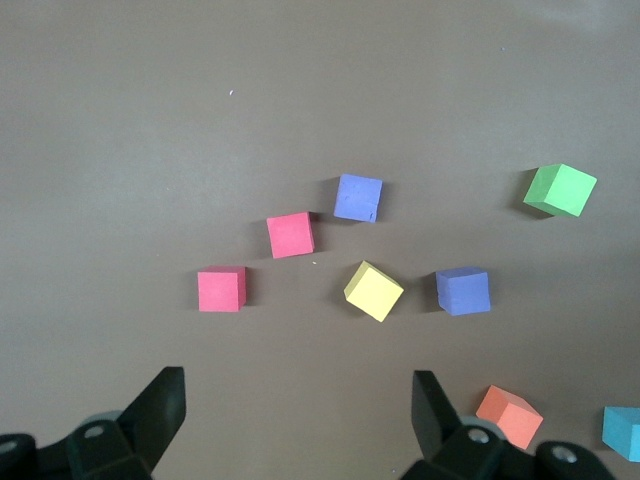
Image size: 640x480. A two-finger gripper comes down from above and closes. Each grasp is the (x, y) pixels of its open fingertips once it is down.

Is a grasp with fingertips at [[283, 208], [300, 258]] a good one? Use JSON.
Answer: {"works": true}

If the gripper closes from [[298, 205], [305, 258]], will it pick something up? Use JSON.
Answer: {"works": true}

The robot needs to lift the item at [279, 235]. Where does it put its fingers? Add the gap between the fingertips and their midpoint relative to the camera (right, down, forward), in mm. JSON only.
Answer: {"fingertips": [[266, 237], [317, 229]], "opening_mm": 79, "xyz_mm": [-48, -16, 591]}

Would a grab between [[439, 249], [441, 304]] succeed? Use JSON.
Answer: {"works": false, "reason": "finger_hits_object"}

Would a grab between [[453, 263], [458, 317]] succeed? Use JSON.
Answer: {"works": true}

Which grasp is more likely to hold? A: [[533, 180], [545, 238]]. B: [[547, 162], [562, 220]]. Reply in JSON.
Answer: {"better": "B", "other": "slips"}

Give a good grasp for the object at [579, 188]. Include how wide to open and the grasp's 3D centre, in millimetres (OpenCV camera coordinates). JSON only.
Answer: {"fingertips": [[554, 160], [557, 220]], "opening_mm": 90, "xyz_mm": [351, -80, 578]}

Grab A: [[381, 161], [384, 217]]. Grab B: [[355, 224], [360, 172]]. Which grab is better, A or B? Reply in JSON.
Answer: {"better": "B", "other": "slips"}

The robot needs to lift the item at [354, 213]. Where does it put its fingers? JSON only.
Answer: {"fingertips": [[329, 194], [382, 203]]}

